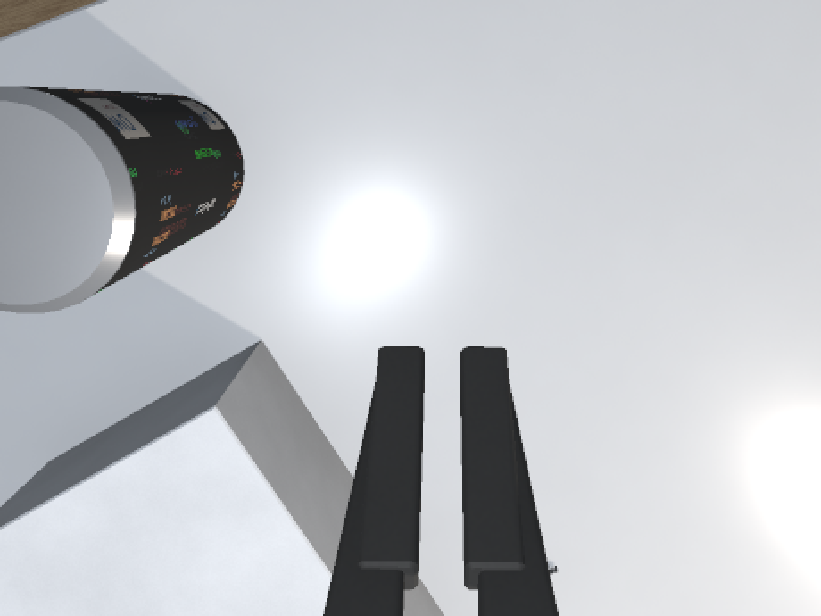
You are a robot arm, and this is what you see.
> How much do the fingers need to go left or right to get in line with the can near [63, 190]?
Left 10.6 cm
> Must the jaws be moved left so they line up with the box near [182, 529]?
Yes
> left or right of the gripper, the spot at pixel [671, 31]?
Right
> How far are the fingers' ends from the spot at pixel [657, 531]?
About 29.3 cm
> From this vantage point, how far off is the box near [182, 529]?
About 25.5 cm
